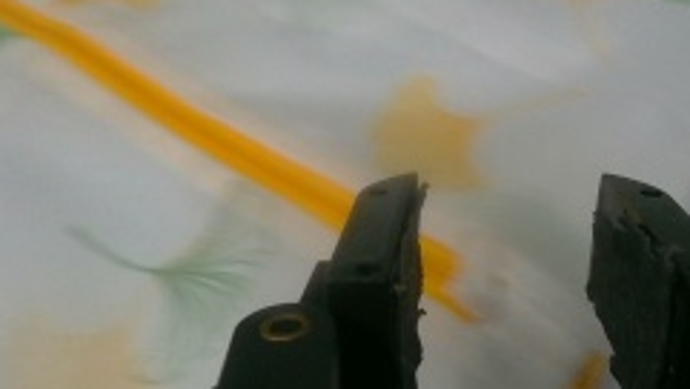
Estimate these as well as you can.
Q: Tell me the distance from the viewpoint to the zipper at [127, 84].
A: About 22.0 centimetres
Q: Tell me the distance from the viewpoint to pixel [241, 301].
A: About 17.1 centimetres
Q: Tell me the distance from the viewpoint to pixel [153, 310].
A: About 17.4 centimetres
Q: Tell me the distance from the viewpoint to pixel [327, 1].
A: About 22.6 centimetres
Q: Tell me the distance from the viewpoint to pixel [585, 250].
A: About 15.9 centimetres
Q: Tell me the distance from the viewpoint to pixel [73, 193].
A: About 20.0 centimetres
